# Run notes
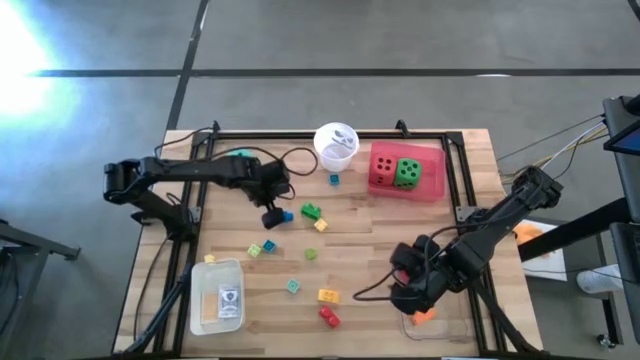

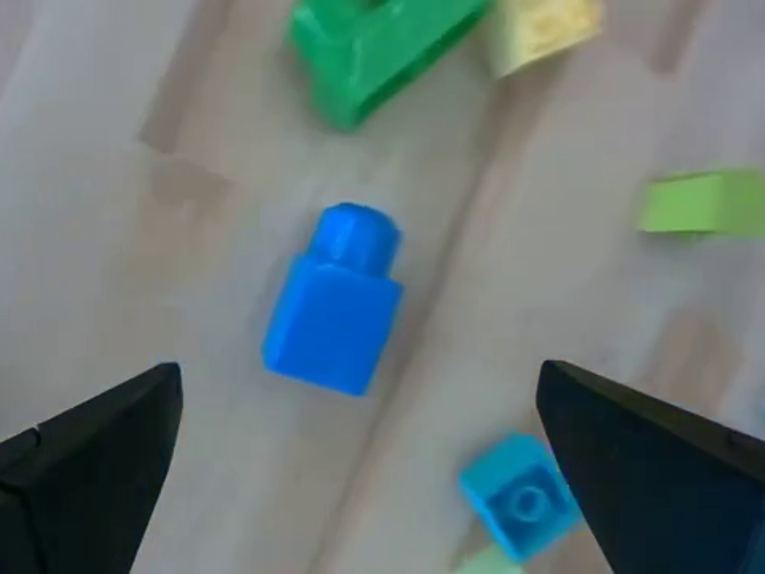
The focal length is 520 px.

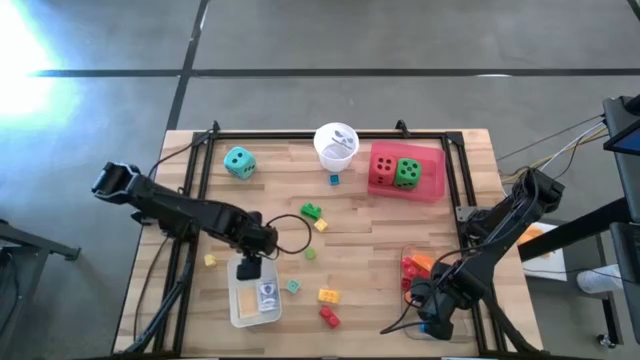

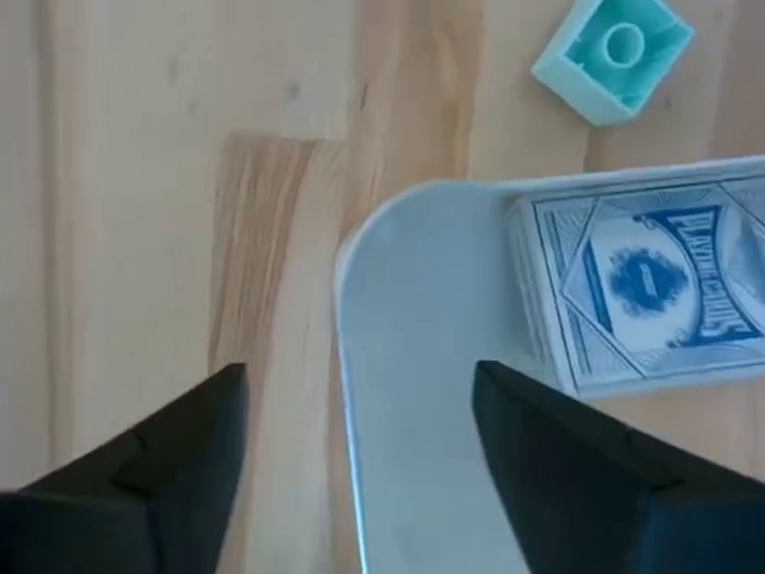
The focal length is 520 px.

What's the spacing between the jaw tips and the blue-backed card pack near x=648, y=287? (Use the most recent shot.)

About 106 mm.

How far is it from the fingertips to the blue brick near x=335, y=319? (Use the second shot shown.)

About 51 mm.

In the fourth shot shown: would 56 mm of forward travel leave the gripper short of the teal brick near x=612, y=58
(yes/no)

Yes.

